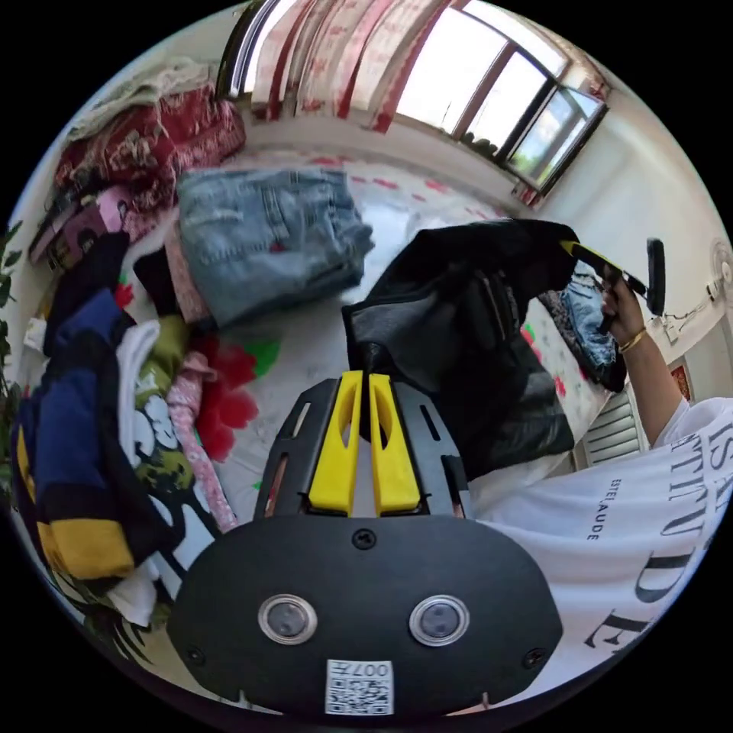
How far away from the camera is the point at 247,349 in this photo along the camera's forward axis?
33.5cm

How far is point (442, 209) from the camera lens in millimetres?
927

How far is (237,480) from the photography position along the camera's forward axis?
0.254 m

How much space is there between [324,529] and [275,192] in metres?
0.438

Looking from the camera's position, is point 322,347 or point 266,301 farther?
point 322,347

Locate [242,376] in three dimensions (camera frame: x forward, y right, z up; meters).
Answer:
(0.315, -0.208, -0.004)

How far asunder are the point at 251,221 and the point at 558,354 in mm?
1025

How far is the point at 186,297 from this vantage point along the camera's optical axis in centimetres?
24.4

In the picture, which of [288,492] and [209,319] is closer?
[288,492]

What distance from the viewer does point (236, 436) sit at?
278mm

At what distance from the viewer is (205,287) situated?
0.776 feet

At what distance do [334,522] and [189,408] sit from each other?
0.957ft

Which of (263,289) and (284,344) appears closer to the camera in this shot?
(263,289)

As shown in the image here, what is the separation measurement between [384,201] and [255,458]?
102.7 cm

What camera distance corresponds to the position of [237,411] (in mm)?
292

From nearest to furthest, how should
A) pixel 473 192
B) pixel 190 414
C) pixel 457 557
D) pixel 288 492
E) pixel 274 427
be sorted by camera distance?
pixel 457 557
pixel 288 492
pixel 190 414
pixel 274 427
pixel 473 192

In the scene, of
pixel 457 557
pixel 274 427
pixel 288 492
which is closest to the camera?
pixel 457 557

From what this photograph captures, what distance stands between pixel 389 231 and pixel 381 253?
16.3cm

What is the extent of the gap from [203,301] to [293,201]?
0.220m

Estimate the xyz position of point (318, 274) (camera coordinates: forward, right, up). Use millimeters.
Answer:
(311, -80, 156)

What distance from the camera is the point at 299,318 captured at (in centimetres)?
39.0

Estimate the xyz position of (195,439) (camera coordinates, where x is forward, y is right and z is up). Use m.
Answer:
(0.214, -0.225, -0.085)

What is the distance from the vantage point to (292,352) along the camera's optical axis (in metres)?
0.358
